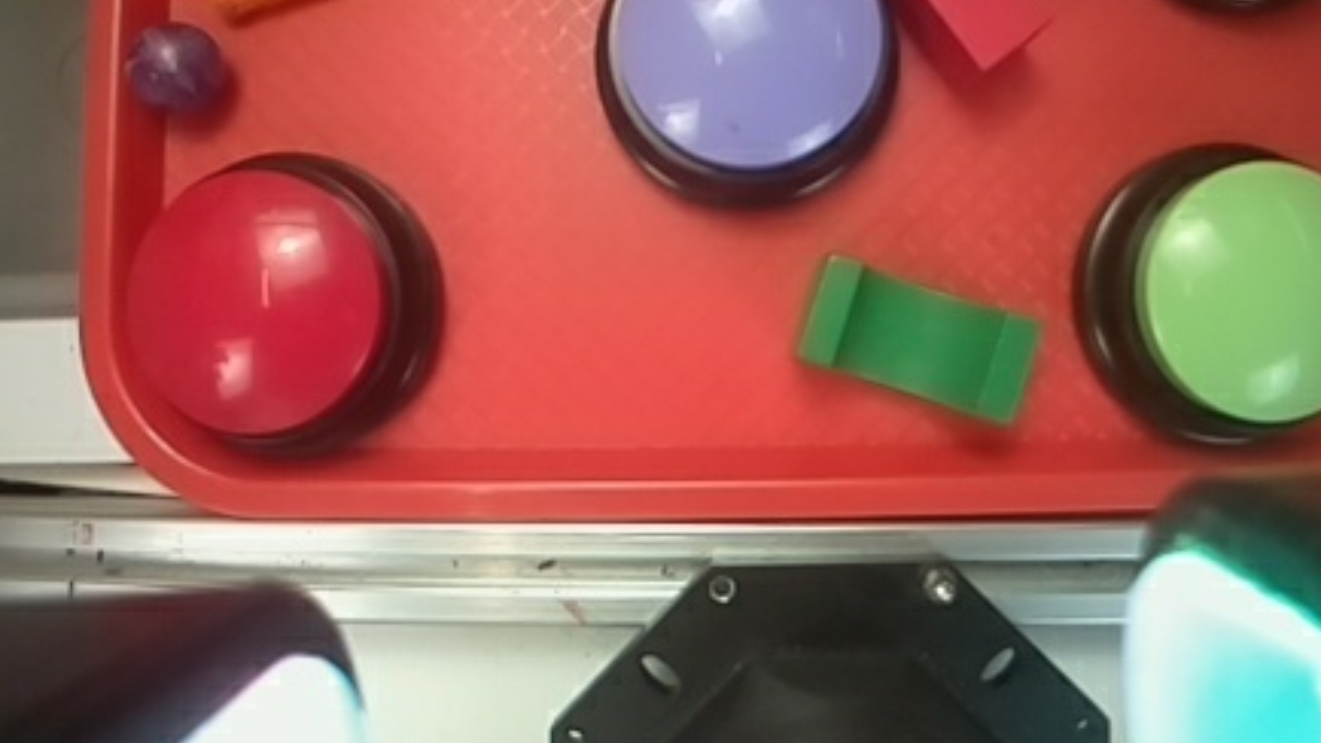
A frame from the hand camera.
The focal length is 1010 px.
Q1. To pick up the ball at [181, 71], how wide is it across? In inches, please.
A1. I'd estimate 1.0 in.

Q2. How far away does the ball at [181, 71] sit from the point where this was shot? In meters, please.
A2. Close to 0.275 m.

